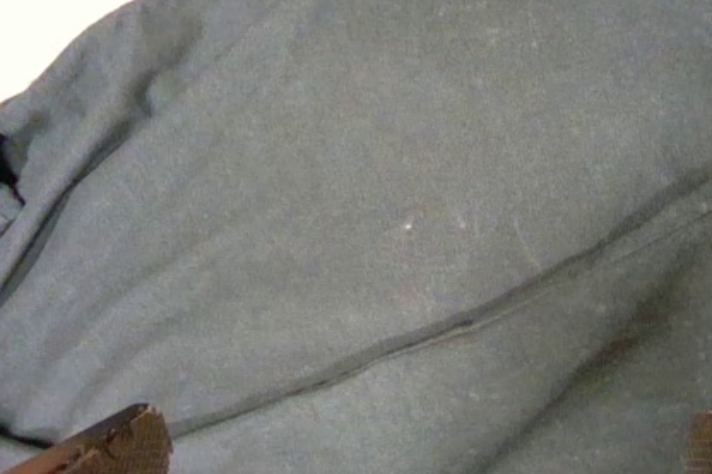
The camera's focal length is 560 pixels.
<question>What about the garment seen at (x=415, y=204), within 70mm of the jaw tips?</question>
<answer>No</answer>
